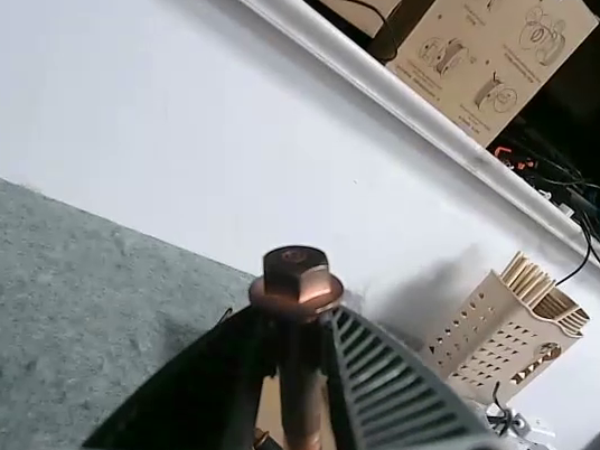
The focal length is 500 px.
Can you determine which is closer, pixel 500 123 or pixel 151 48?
pixel 151 48

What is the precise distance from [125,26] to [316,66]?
0.513ft

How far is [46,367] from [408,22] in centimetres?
41.4

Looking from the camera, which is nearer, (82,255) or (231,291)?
(82,255)

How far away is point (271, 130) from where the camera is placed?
0.467m

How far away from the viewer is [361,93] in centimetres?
47.1

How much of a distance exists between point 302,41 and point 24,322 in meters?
0.287

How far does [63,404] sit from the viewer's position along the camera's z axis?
0.922 feet

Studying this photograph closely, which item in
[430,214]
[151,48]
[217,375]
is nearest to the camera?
[217,375]

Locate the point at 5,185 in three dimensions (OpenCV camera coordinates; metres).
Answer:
(-0.232, -0.031, 0.407)

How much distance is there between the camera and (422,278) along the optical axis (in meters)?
0.629

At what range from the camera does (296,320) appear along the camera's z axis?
10.9 cm

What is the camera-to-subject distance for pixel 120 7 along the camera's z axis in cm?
37.6

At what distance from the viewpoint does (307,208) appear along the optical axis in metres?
0.525

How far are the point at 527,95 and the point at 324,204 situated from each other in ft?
0.798

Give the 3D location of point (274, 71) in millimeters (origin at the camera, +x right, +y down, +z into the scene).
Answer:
(-21, -132, 437)

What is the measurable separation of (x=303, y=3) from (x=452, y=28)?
6.41 inches

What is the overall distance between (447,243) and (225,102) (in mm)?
323

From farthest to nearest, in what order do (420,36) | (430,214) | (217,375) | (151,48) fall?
(430,214) > (420,36) > (151,48) > (217,375)

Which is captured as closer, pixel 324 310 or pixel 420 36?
pixel 324 310

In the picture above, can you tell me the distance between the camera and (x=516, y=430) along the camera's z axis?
543mm

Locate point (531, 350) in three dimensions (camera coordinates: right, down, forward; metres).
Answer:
(0.266, 0.145, 0.574)

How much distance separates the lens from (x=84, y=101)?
399mm
